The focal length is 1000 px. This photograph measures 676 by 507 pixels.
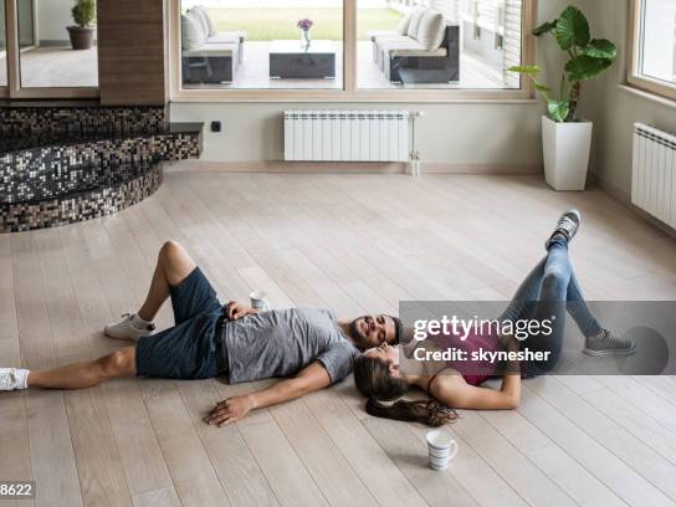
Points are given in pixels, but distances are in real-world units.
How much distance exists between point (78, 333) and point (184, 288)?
74cm

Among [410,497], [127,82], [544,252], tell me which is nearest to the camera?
[410,497]

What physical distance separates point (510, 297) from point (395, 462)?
187 centimetres

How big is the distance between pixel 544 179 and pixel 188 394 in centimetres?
472

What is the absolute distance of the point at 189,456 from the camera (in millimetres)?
3358

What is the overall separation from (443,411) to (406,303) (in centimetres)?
129

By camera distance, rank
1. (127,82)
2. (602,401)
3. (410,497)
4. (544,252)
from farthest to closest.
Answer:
(127,82) → (544,252) → (602,401) → (410,497)

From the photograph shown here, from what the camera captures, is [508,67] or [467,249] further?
[508,67]

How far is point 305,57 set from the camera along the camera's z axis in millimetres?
8037

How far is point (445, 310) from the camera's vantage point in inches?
189

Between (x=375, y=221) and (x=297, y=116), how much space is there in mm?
1714

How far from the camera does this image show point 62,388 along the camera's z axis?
3.86 meters

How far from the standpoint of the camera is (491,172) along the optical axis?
8.08m

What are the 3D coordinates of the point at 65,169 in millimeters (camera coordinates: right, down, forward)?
(-1926, -592, 7060)

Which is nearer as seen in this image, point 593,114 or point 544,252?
point 544,252

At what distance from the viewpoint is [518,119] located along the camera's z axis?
314 inches

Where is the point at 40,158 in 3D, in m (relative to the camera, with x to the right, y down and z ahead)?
(-2.06, -0.66, 6.93)

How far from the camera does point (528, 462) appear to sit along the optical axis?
3321mm

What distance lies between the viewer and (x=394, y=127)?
7.94 metres

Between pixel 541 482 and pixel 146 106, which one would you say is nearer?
pixel 541 482

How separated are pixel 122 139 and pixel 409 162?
2269mm

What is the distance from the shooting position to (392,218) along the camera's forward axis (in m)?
6.65

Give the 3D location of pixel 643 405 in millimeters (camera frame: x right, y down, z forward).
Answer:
(1148, 573, 3778)
